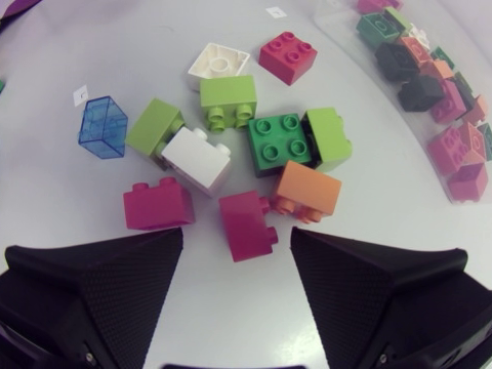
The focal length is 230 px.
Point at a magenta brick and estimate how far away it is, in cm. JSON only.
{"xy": [249, 226], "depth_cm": 10.8}
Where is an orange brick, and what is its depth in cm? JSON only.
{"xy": [308, 192], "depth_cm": 11.2}
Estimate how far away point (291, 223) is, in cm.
13.9
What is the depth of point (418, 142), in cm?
15.6
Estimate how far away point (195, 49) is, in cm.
17.3
